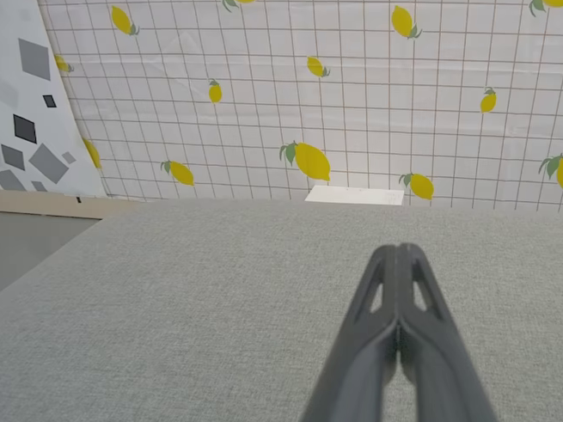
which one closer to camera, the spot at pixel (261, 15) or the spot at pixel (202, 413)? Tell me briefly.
The spot at pixel (202, 413), it seems.
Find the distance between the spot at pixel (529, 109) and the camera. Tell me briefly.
Somewhere near 78.1 cm.
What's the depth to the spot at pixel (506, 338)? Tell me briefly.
Maybe 24.8 cm.
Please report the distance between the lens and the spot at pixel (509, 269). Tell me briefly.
Approximately 31.1 cm.
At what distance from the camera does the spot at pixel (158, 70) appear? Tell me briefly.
Looks like 102.5 cm.
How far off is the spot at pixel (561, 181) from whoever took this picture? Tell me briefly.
Approximately 81.8 cm.
